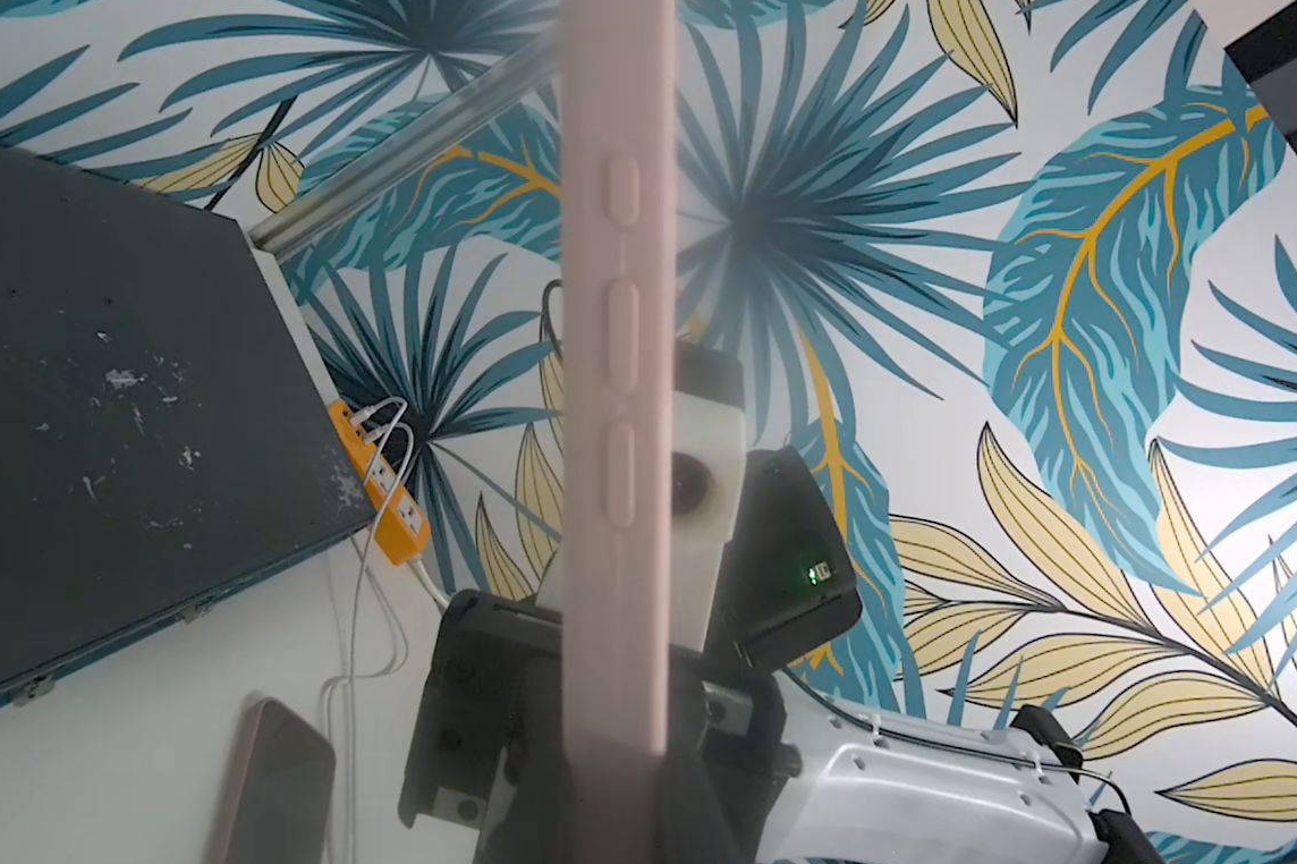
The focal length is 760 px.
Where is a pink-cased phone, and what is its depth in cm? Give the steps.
Position in the image: (621, 523)
Endpoints: (566, 431), (669, 431)
Size in the image = 669 − 566 = 103 px
True size ≈ 1.0 cm
Distance from the camera = focal length × true size / size in the image = 760 × 1.0 / 103 = 7.4 cm
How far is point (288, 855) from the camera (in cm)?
44.7
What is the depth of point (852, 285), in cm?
78.0
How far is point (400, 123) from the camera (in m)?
0.820
